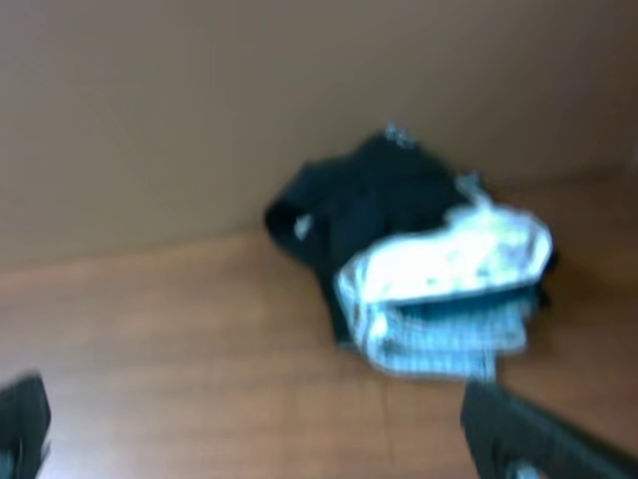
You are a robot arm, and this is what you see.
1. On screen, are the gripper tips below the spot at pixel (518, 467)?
no
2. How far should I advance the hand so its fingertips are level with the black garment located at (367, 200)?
0.38 m
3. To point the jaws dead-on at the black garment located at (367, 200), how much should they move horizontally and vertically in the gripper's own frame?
right 0.11 m; down 0.09 m
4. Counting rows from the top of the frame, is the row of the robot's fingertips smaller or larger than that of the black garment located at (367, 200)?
larger
